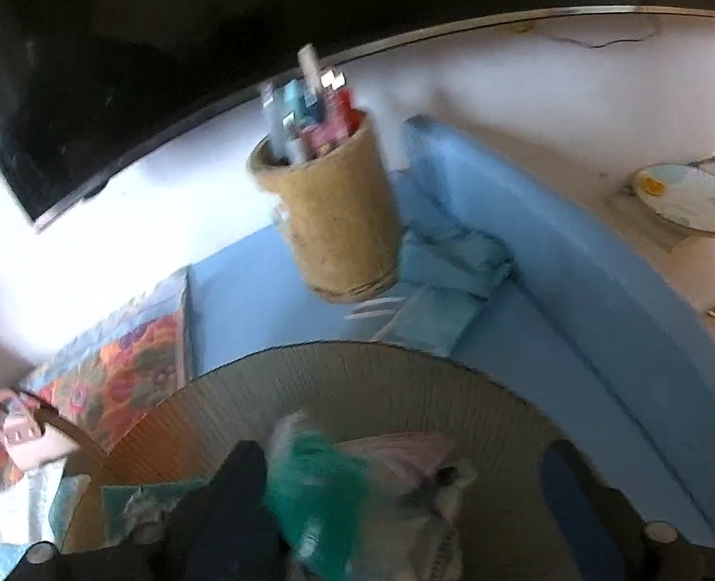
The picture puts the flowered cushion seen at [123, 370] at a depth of thirty-five centimetres.
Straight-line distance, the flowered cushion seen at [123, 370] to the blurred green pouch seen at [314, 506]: thirty centimetres.
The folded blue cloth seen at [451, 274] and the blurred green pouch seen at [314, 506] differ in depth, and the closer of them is the blurred green pouch.
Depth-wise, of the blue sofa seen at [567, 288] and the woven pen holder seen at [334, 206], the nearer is the blue sofa.
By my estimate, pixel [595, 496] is seven centimetres from the camera.
